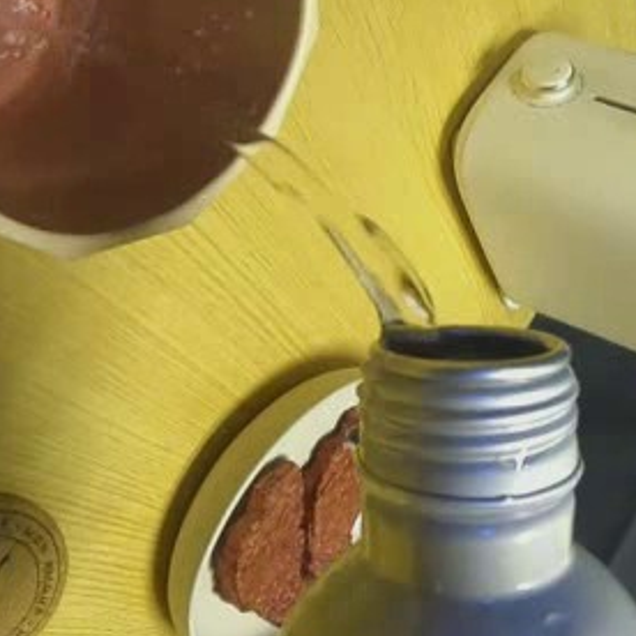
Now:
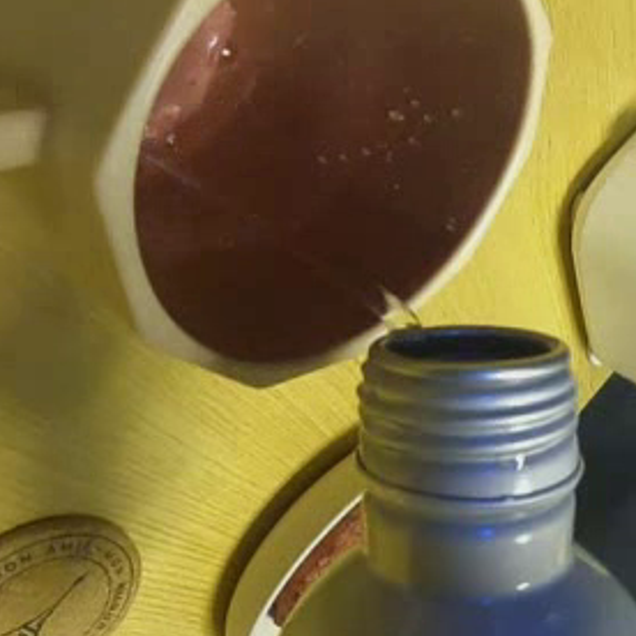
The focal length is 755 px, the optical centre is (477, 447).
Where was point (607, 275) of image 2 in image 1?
[495, 206]
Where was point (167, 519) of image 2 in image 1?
[84, 493]
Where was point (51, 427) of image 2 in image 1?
out of view
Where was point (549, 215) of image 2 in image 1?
[429, 156]
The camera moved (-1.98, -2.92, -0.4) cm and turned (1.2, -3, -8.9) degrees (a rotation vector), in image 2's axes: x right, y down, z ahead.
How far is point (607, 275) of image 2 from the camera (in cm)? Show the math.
Match in image 1: (495, 206)
Lens distortion: too large to triangulate
Depth by eye ≈ 40.1 cm
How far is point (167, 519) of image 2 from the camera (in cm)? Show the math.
Match in image 1: (84, 493)
Lens distortion: too large to triangulate
Depth by eye ≈ 27.7 cm
